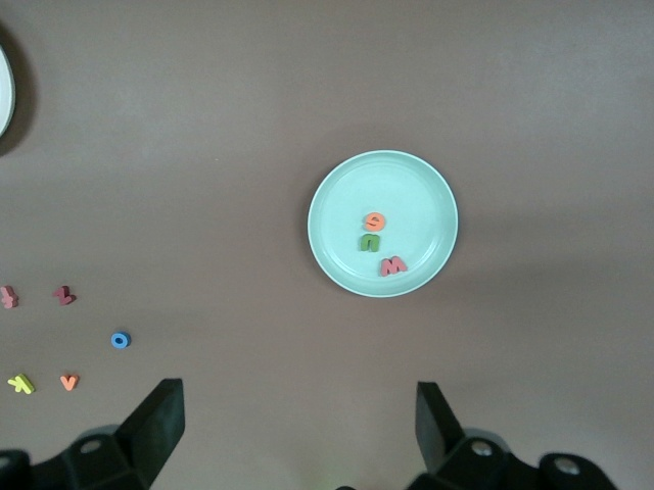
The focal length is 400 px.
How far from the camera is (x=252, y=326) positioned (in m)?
0.585

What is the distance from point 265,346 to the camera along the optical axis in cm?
59.2

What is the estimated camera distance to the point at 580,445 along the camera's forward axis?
620mm

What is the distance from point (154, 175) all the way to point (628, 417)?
2.602 feet

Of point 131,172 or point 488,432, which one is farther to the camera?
point 488,432

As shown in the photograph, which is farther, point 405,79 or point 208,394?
point 208,394

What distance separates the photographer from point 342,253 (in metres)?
0.551

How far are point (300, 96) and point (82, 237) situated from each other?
1.204ft

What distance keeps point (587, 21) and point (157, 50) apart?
538mm

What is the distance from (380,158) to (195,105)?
251 mm

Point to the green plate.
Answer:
(347, 204)

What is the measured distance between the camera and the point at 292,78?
0.505 meters

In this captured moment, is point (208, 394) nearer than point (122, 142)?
No

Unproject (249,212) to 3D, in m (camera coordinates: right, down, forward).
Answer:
(-0.110, -0.047, 0.546)

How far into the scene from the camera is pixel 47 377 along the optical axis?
0.612 meters

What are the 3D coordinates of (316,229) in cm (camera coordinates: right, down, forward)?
(-1.8, -2.3, 53.2)

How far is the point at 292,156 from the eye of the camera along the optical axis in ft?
1.732

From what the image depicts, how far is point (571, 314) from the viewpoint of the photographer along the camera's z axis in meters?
0.571
